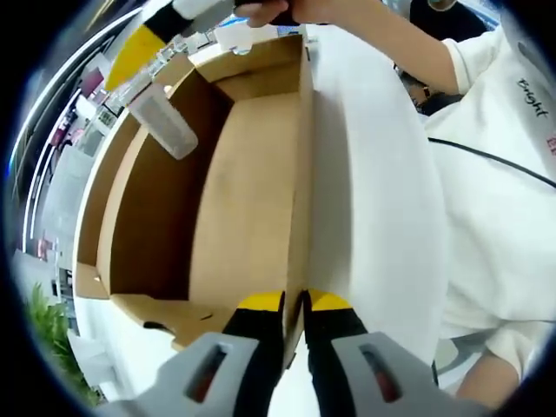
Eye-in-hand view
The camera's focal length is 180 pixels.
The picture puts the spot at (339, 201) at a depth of 16.7 centimetres.
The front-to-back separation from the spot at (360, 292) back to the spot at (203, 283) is 2.8 centimetres.
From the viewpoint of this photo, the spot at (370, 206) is 15.9 centimetres away.
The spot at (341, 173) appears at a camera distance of 17.5 centimetres.
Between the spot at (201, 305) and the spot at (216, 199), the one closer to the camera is the spot at (201, 305).
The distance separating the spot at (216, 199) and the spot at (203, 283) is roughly 9.3 centimetres.
